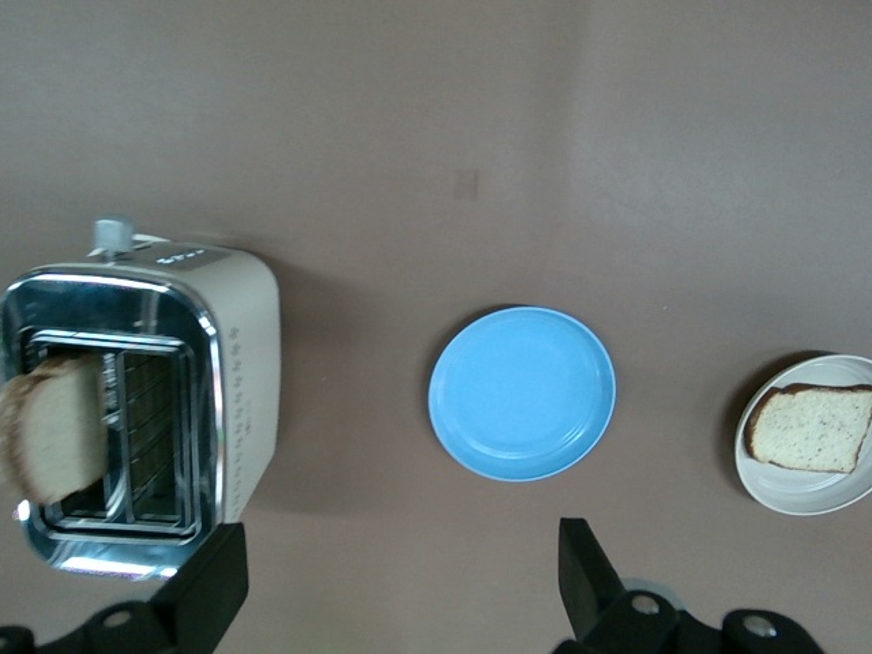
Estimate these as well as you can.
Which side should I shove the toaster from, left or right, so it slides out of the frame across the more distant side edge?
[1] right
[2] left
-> 2
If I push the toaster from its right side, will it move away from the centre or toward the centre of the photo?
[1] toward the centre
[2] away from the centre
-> 2
